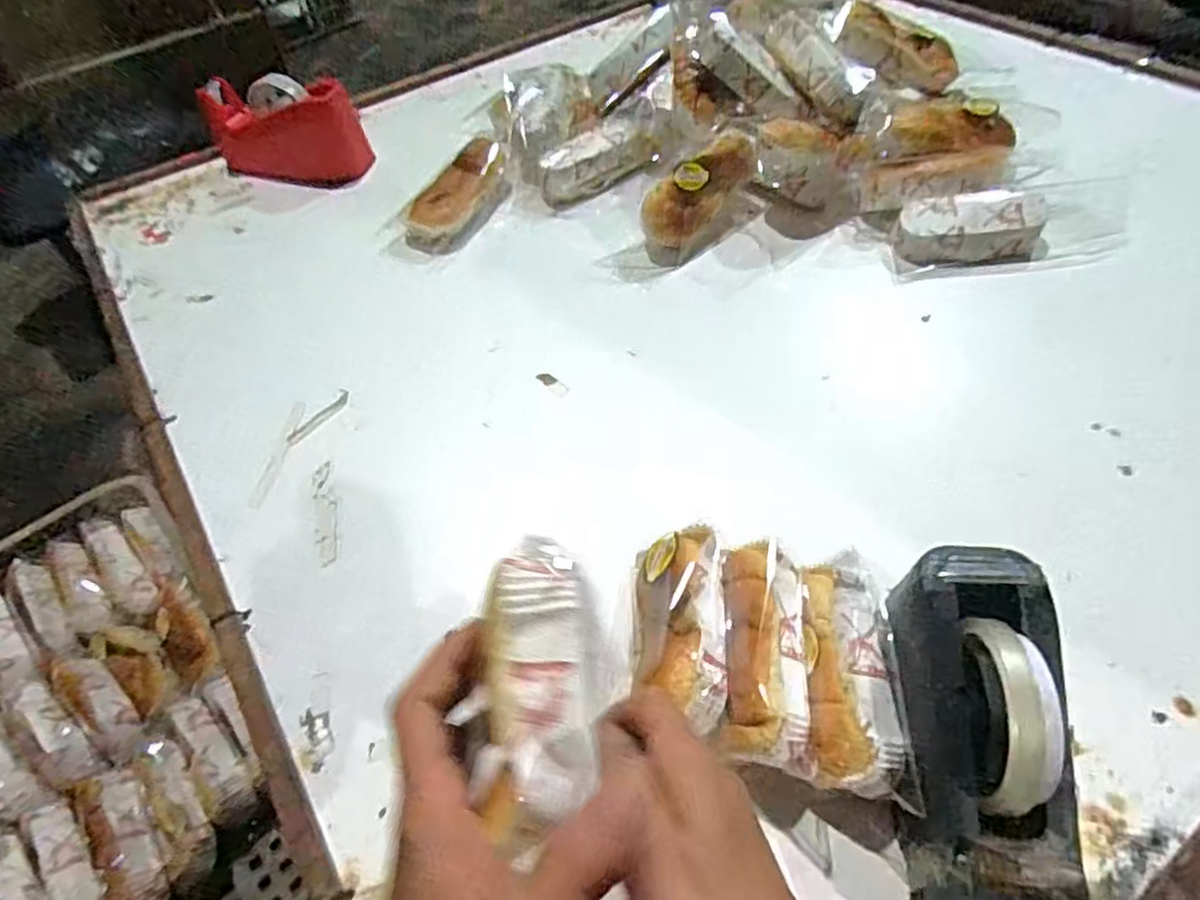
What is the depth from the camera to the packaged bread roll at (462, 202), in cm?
77.3
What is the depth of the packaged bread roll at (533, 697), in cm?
25.5
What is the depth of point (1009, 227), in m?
0.641
